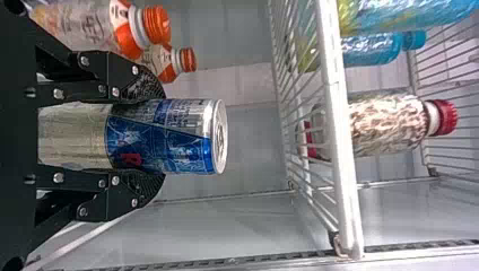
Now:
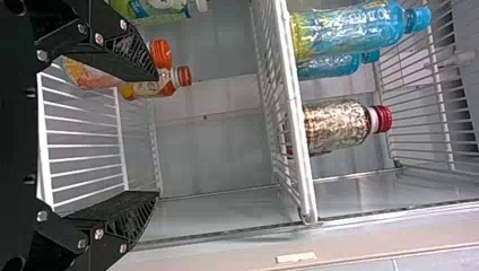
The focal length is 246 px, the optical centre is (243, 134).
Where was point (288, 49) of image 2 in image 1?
[330, 14]
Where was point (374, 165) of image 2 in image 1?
[403, 172]
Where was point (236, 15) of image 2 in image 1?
out of view
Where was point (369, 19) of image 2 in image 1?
out of view
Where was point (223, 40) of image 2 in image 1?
[233, 22]
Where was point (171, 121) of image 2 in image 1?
hidden
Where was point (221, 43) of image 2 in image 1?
[232, 26]
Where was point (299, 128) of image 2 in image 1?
[341, 123]
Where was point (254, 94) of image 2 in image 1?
[268, 85]
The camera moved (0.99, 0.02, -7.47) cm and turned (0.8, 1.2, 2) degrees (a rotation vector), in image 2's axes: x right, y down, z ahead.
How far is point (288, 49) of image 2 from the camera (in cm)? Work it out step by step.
Same point in image 1: (330, 14)
Lens distortion: small
Corrected for the turn = (330, 14) rotated by (-0.8, -1.2, -2) degrees = (320, 16)
Parallax in y = 16 - 49 = -33 px
Pixels from centre = 16 - 134 = -118 px
Depth = (focal length * move down - pixels from centre * move ahead) / parallax = (246 * 0.02 - (-118) * (-7.47)) / (-33) = (4.92 - 881.46) / (-33) = -876.54 / (-33) = 26.6 cm
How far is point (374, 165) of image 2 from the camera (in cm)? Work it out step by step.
Same point in image 1: (403, 172)
Lens distortion: small
Corrected for the turn = (403, 172) rotated by (-0.8, -1.2, -2) degrees = (397, 170)
Parallax in x = 397 - 374 = 23 px
Pixels from centre = 397 - 243 = 154 px
Depth = (focal length * move right - pixels from centre * move ahead) / parallax = (246 * 0.99 - 154 * (-7.47)) / 23 = (243.54 - (-1150.38)) / 23 = 1393.92 / 23 = 60.6 cm
